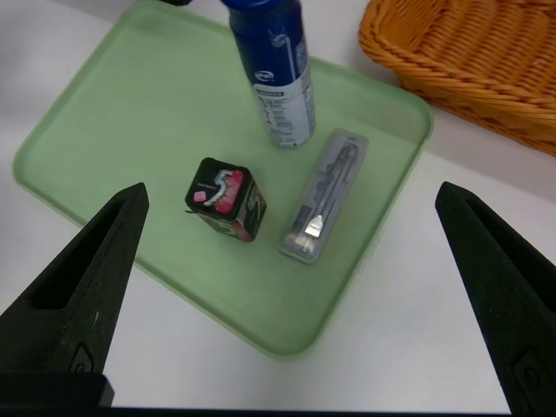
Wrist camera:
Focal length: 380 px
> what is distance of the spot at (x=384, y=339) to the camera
11.9 inches
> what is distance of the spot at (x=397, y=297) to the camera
12.3 inches
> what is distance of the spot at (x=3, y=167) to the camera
16.3 inches
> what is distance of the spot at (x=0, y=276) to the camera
14.6 inches
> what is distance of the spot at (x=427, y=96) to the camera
13.7 inches
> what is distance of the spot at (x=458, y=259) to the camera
4.2 inches
